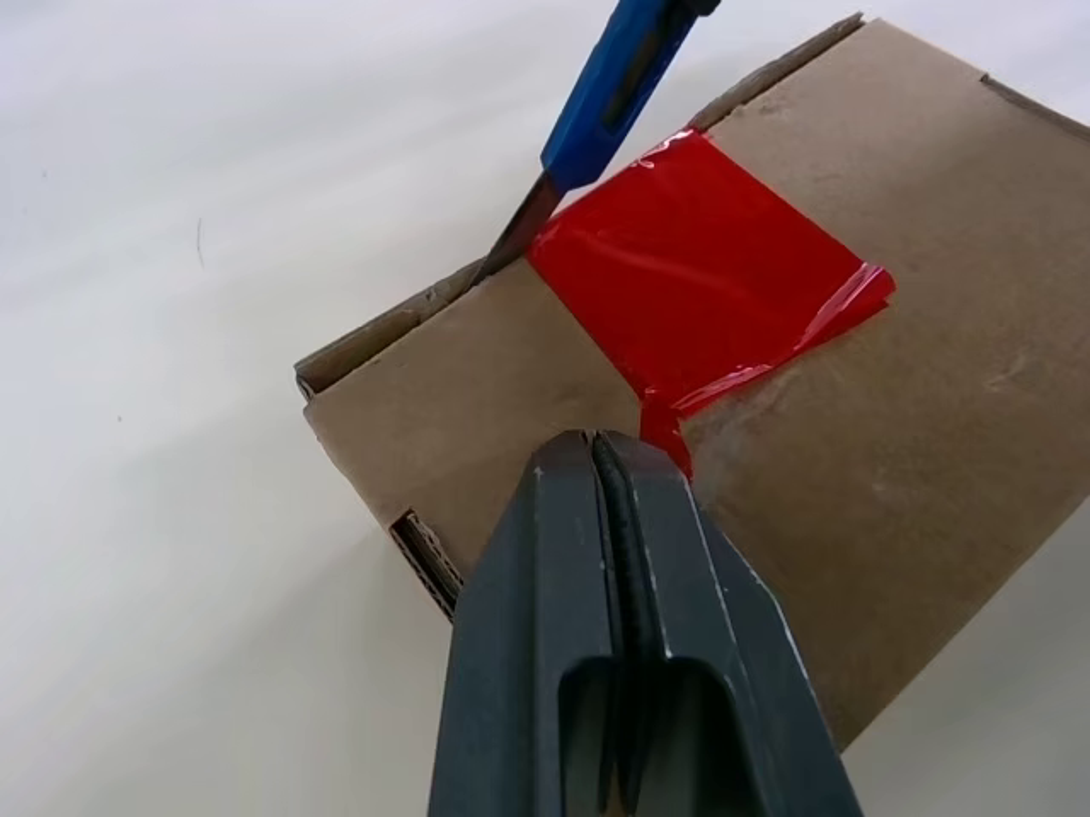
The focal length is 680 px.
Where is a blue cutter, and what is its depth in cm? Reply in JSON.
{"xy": [641, 41], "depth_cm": 10.1}
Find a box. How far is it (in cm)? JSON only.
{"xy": [888, 475], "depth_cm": 9.9}
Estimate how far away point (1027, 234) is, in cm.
11.7
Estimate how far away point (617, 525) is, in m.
0.071
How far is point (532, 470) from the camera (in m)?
0.083
